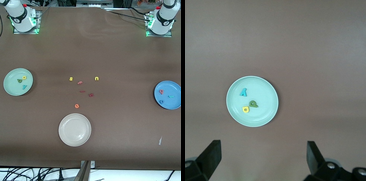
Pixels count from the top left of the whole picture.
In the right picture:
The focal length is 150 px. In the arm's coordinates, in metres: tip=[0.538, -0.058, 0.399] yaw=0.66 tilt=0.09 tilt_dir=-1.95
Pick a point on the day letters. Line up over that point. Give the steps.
Day letters: pixel (254, 104)
Where the gripper would land: (279, 89)
Offset right in the picture ≈ -0.098 m
Offset up in the picture ≈ -0.058 m
Picture right, in the arm's axes = (cos(yaw), sin(yaw)) = (cos(0.66), sin(0.66)) = (0.790, 0.613)
Picture up, in the arm's axes = (-sin(yaw), cos(yaw)) = (-0.613, 0.790)
Move = offset right × picture right + offset up × picture up = -0.098 × (0.790, 0.613) + (-0.058) × (-0.613, 0.790) = (-0.042, -0.106) m
Goal = tip + move = (0.538, -0.058) + (-0.042, -0.106) = (0.496, -0.164) m
Distance to move = √((-0.042)² + (-0.106)²) = 0.114 m
Already lined up (within 0.02 m)? 0.114 ≥ 0.02, so no
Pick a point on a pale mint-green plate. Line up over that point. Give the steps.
Pale mint-green plate: pixel (266, 113)
Where the gripper would land: (279, 89)
Offset right in the picture ≈ -0.052 m
Offset up in the picture ≈ -0.095 m
Picture right, in the arm's axes = (cos(yaw), sin(yaw)) = (cos(0.66), sin(0.66)) = (0.790, 0.613)
Picture up, in the arm's axes = (-sin(yaw), cos(yaw)) = (-0.613, 0.790)
Move = offset right × picture right + offset up × picture up = -0.052 × (0.790, 0.613) + (-0.095) × (-0.613, 0.790) = (0.017, -0.107) m
Goal = tip + move = (0.538, -0.058) + (0.017, -0.107) = (0.555, -0.165) m
Distance to move = √(0.017² + (-0.107)²) = 0.108 m
Already lined up (within 0.02 m)? 0.108 ≥ 0.02, so no
